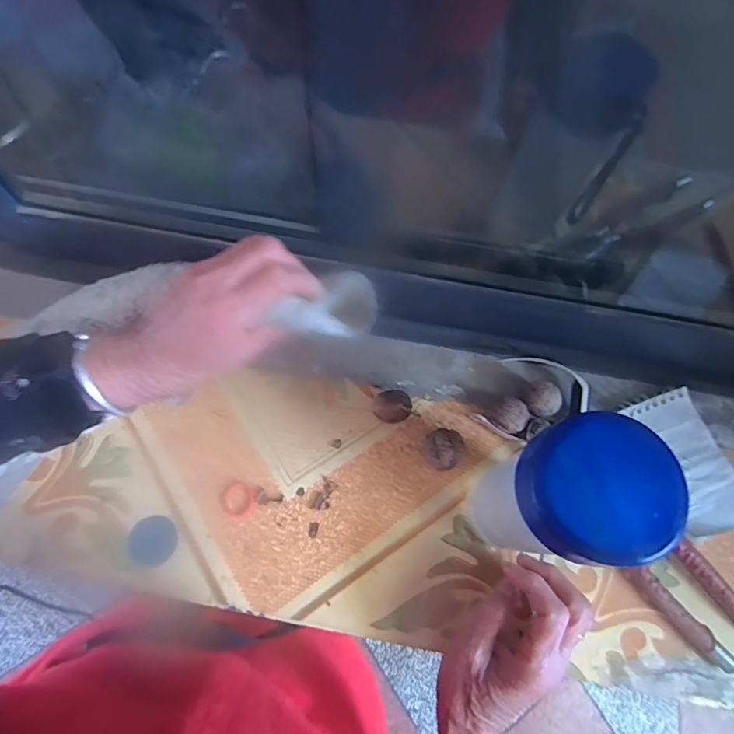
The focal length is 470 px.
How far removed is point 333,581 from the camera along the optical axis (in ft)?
1.284

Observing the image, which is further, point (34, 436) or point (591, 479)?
point (34, 436)

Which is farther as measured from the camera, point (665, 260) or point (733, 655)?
point (665, 260)

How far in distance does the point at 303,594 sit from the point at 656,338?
0.364m

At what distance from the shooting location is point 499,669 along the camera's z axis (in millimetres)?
317

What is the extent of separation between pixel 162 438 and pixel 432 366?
0.843 ft

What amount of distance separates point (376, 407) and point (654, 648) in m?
0.297

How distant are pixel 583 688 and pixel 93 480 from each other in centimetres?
145.5

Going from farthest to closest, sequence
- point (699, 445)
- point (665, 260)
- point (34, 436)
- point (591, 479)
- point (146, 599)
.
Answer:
point (665, 260) → point (699, 445) → point (146, 599) → point (34, 436) → point (591, 479)

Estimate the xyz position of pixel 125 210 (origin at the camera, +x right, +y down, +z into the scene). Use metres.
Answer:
(-0.209, -0.135, 0.407)

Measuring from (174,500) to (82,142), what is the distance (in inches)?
16.51

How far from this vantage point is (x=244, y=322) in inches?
11.42

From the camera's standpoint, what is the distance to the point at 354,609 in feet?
1.262

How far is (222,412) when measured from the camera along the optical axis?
0.428m

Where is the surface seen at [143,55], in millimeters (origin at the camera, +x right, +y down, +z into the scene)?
(-246, -342, 517)

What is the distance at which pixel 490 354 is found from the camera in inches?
17.91

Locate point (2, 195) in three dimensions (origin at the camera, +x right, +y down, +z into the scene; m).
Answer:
(-0.290, -0.136, 0.375)

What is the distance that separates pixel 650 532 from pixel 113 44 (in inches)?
25.49

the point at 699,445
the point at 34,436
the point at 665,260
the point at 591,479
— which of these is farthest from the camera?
the point at 665,260

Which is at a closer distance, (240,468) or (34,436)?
(34,436)

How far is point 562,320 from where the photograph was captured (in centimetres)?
38.9

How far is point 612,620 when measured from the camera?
382mm

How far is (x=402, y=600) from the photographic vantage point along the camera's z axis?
38.4cm
